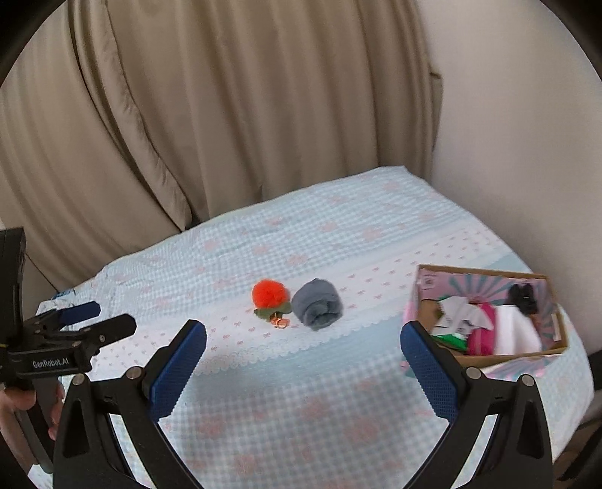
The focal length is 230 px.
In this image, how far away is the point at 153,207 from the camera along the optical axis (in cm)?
70.0

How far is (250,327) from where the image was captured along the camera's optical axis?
46.5 centimetres

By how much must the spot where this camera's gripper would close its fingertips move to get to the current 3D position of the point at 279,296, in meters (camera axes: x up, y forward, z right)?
(-0.050, 0.332, -0.045)

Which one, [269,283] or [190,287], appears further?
[190,287]

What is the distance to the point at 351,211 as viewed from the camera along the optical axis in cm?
65.2

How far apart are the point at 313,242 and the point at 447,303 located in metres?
0.37

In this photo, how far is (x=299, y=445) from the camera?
281mm

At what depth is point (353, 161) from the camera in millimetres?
838

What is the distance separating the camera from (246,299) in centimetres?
52.1

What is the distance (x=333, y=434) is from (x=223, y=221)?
65.6cm

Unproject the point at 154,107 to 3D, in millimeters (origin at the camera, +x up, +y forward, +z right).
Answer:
(478, 525, -481)

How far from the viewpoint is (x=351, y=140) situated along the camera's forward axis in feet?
2.56

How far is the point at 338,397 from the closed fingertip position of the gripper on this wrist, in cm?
29.5

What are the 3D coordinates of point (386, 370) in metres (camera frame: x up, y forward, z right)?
(-0.204, 0.347, 0.148)

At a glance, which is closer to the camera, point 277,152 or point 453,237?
point 453,237

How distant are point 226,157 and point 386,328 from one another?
0.70 meters

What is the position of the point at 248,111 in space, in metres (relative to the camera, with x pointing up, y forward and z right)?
(0.472, 0.643, -0.174)

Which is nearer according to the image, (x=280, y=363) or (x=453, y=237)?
(x=280, y=363)

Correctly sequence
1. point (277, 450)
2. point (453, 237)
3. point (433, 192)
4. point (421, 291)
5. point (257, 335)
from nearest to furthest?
1. point (277, 450)
2. point (421, 291)
3. point (257, 335)
4. point (453, 237)
5. point (433, 192)

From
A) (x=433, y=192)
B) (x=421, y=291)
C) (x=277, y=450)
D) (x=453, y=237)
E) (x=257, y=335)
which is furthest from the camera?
(x=433, y=192)

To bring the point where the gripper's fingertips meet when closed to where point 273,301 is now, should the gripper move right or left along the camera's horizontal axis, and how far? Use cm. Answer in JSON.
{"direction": "left", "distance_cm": 5.7}

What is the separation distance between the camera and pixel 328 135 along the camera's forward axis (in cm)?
73.7

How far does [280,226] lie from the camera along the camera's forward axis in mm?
669

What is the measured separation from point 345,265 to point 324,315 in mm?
157

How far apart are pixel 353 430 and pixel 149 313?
0.58m

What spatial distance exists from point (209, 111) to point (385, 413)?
882mm

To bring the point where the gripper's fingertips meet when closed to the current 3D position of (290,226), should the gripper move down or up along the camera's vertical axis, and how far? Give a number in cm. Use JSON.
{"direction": "up", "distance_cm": 11.6}
